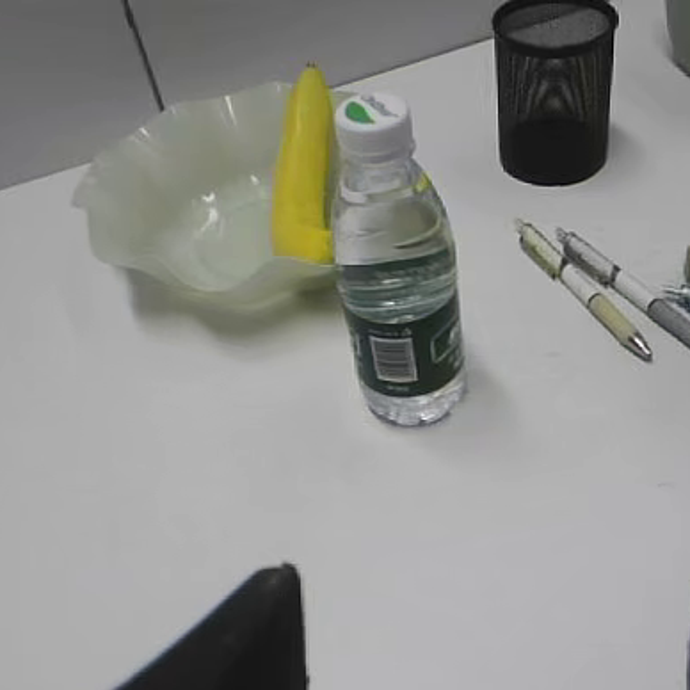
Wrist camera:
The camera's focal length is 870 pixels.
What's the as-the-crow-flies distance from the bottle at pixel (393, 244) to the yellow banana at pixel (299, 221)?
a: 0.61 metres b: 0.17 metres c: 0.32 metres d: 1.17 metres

b

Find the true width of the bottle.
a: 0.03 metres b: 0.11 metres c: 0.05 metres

c

